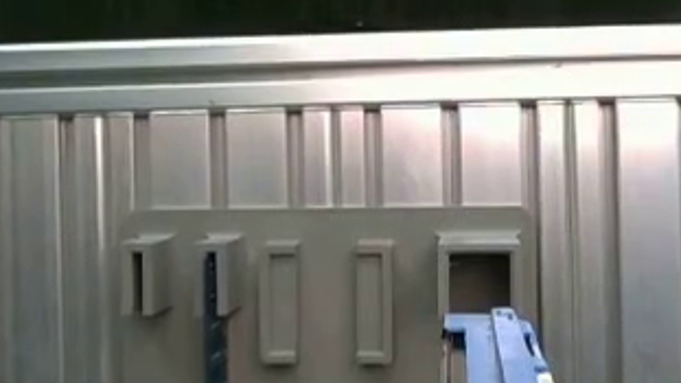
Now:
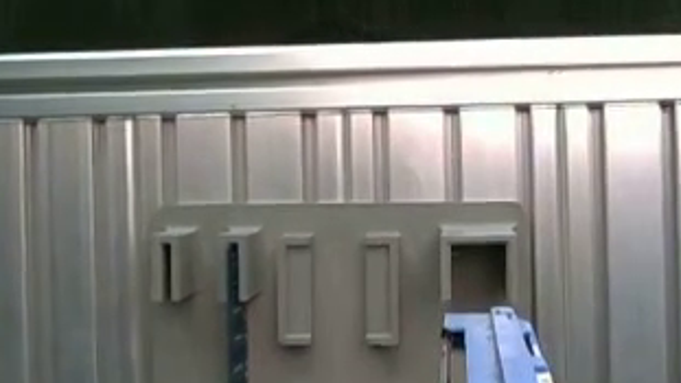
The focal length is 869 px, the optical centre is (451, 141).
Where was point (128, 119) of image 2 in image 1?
[97, 116]
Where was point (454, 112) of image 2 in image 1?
[453, 109]
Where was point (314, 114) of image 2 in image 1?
[300, 111]
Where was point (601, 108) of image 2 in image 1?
[612, 104]
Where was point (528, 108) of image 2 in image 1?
[534, 104]
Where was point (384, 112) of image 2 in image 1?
[376, 109]
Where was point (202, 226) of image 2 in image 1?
[178, 233]
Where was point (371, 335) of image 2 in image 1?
[362, 353]
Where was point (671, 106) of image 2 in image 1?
out of view
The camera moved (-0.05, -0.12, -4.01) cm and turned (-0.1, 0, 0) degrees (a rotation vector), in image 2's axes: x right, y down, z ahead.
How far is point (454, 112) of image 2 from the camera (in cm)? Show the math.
In image 1: (453, 109)
Lens distortion: small
With the camera's turn undone = (453, 109) rotated by (0.1, 0, 0) degrees = (453, 107)
Parallax in y = 107 - 112 = -5 px, too small to triangulate
Depth by eye ≈ 48.1 cm
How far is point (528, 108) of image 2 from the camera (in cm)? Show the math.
In image 1: (534, 104)
Lens distortion: small
With the camera's turn undone = (534, 104) rotated by (0.1, 0, 0) degrees = (534, 102)
Parallax in x = 534 - 528 = 6 px, too small to triangulate
Depth by eye ≈ 48.0 cm
